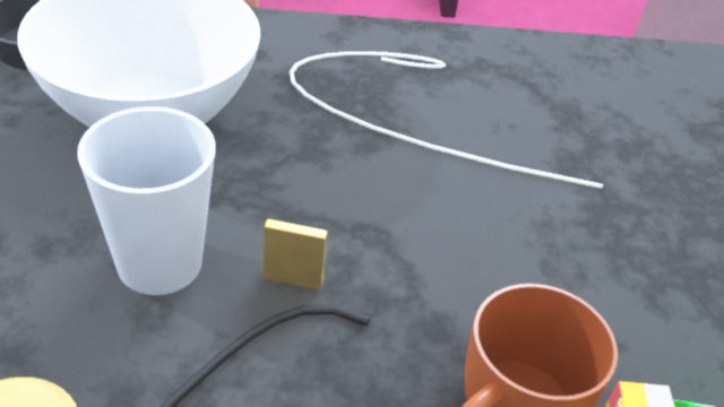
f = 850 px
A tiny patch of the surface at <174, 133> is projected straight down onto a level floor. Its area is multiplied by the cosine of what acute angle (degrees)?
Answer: 83
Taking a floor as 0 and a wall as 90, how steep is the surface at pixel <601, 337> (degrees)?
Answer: 89
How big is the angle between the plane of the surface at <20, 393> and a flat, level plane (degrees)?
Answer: 0
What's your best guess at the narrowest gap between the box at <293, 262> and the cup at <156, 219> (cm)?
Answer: 3.7
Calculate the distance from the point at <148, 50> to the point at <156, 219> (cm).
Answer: 26.8
